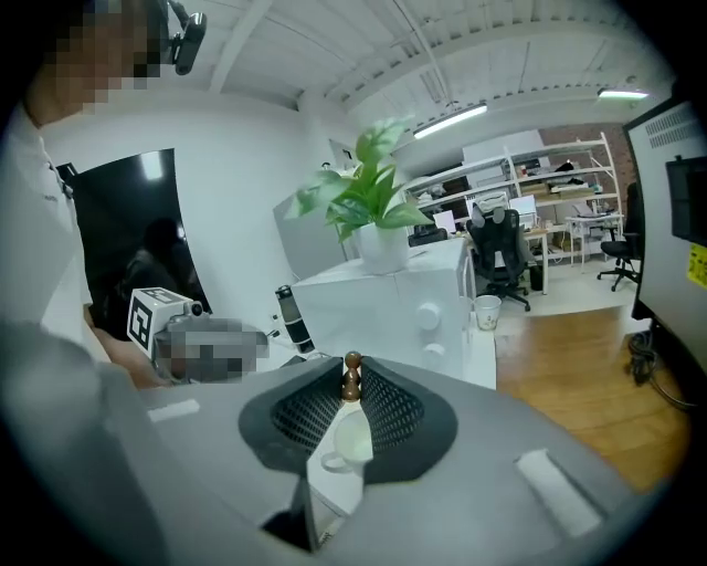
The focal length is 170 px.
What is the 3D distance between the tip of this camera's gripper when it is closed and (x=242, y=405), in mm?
71

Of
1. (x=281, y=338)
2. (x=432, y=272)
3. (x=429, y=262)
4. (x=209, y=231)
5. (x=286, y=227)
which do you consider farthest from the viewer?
(x=286, y=227)

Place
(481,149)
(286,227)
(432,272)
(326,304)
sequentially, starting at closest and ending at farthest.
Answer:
(432,272) < (326,304) < (286,227) < (481,149)

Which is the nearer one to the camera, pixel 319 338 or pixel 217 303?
pixel 319 338

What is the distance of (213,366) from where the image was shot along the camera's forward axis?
0.480 ft

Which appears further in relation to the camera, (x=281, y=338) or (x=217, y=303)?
(x=217, y=303)

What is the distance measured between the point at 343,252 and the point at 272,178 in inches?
35.08

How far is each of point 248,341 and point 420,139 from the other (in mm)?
4244

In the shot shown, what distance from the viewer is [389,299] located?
29.1 centimetres

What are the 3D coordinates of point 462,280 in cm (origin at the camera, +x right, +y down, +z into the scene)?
(17.7, 0.2, 24.6)

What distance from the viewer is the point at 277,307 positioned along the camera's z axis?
3.598 feet

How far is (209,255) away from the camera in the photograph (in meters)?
0.787

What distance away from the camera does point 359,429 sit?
0.185 meters

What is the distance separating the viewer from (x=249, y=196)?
3.188 ft

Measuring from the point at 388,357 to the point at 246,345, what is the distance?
0.285 metres

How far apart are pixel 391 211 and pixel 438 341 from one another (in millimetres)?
223

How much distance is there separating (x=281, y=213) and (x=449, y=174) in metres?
3.006

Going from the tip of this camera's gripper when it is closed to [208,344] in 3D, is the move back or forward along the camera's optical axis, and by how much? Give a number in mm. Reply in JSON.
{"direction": "forward", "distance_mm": 33}

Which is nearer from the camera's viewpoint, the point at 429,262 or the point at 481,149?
the point at 429,262

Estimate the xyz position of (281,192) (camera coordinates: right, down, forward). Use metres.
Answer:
(-0.572, -0.672, 1.156)

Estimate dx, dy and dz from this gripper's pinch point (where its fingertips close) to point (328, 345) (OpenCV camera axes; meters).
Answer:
(-0.073, 0.152, 0.383)

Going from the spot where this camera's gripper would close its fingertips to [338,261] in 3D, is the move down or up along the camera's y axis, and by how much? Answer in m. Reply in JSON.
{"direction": "up", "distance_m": 0.150}

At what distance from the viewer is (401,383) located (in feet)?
0.221

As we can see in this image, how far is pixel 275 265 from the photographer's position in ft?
3.637

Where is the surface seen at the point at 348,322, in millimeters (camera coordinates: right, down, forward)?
(-14, 102, 386)

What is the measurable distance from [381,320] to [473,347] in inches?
10.57

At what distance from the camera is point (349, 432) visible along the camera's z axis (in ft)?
0.601
